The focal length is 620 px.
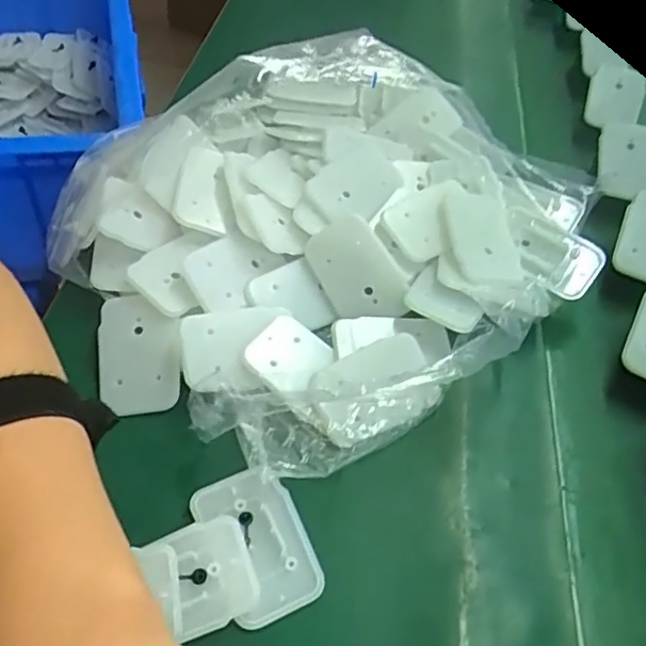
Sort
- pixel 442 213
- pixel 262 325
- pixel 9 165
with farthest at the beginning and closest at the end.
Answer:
pixel 9 165
pixel 442 213
pixel 262 325

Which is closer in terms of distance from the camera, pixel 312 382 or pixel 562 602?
pixel 562 602

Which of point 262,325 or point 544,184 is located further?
point 544,184

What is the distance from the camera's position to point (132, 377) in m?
0.332

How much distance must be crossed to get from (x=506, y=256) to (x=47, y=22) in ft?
1.903

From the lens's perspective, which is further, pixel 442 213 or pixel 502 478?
pixel 442 213

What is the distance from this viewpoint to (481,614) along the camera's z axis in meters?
0.266

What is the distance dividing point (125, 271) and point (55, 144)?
142 mm

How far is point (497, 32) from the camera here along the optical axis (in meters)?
0.616

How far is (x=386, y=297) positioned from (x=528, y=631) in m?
0.182

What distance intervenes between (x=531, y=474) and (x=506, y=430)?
28mm

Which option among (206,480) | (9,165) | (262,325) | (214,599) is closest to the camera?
(214,599)

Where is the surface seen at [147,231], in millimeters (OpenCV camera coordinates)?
(-105, -55, 372)

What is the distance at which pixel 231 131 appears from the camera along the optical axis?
1.424ft

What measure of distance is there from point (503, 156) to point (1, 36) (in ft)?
1.832

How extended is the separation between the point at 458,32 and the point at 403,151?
0.300 meters

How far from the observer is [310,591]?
271 mm

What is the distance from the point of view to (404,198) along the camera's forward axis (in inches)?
15.29

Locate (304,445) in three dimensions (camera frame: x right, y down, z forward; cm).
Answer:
(-0.9, 6.2, 31.5)

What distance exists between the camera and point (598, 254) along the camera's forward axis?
1.213ft

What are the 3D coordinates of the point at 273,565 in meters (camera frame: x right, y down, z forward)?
(-0.022, 0.108, 0.277)

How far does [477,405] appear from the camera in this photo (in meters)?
0.335

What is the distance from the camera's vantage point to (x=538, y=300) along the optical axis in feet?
1.147
